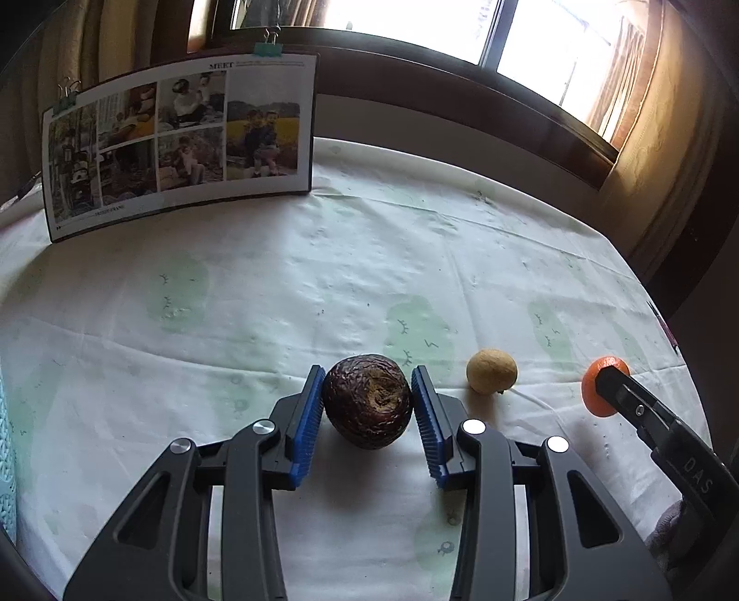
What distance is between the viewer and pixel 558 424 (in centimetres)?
14.1

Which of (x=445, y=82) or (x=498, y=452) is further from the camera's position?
(x=445, y=82)

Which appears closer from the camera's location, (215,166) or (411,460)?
(411,460)

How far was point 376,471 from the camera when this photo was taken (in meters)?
0.11

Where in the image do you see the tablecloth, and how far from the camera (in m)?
(276,301), 0.164 m

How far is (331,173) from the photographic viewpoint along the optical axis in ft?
0.96

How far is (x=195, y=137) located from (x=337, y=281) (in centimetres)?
18.5

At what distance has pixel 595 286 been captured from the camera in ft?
0.91

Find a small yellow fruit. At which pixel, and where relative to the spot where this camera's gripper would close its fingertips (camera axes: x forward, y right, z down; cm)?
(492, 371), offset (0.7, 6.7, 0.1)

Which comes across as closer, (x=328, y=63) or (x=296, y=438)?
(x=296, y=438)

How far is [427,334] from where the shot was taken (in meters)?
0.17

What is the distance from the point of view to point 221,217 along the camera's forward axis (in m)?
0.21

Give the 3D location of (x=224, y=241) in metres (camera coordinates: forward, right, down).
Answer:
(0.190, -0.106, -0.046)

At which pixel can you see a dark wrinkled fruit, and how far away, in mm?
[366, 401], 103 mm

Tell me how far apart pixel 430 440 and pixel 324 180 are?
269 millimetres

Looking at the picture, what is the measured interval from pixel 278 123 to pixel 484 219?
24.3 centimetres

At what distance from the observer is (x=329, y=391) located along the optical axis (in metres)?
0.11

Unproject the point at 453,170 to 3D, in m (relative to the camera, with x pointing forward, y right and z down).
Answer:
(0.337, 0.115, -0.176)

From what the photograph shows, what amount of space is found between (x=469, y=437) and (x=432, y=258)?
0.17 meters

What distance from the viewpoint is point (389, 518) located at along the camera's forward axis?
0.10 m
